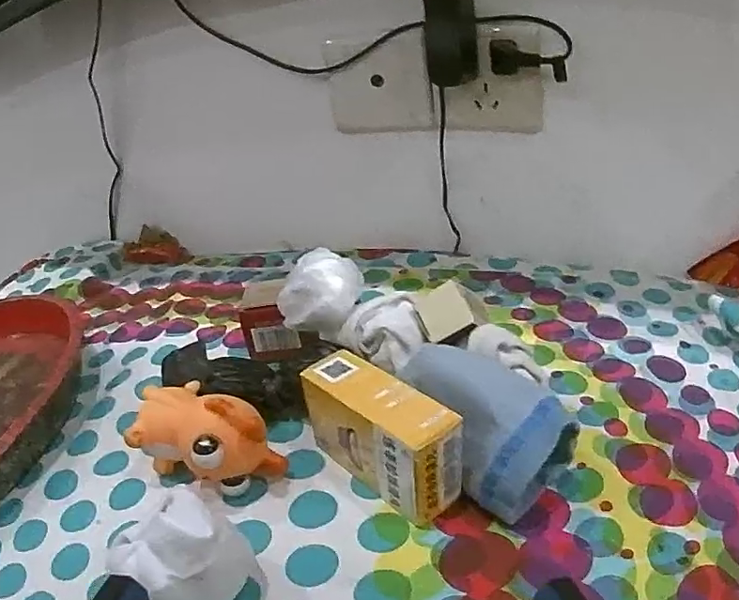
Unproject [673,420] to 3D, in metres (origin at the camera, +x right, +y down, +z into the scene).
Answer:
(0.178, 0.062, 0.298)

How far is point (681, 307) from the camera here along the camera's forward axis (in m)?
0.40

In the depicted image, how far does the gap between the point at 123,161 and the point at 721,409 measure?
58.5 centimetres

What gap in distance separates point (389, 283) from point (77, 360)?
0.837 ft

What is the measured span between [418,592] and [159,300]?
14.85 inches

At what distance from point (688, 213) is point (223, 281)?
412 mm

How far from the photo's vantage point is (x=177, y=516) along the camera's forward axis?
210 mm

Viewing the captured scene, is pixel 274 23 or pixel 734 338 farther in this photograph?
pixel 274 23

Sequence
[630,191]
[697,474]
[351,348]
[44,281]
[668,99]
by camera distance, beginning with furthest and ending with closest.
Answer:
1. [44,281]
2. [630,191]
3. [668,99]
4. [351,348]
5. [697,474]

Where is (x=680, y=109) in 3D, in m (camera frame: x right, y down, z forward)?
(0.238, -0.159, 0.387)

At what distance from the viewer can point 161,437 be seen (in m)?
0.28

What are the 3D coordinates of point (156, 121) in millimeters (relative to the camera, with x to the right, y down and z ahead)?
(-207, -187, 535)

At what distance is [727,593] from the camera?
194mm

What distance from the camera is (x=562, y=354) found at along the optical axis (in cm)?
36.6

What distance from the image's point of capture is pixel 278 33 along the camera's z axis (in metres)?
0.46

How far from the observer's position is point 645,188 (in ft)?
1.40

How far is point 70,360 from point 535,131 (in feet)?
1.27

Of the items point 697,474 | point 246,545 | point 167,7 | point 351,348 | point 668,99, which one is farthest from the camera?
point 167,7

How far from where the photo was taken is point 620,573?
21.6 centimetres

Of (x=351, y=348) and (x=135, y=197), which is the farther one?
(x=135, y=197)

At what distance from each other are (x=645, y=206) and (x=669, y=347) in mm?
134

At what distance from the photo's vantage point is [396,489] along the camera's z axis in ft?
0.84

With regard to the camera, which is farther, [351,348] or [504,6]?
[504,6]
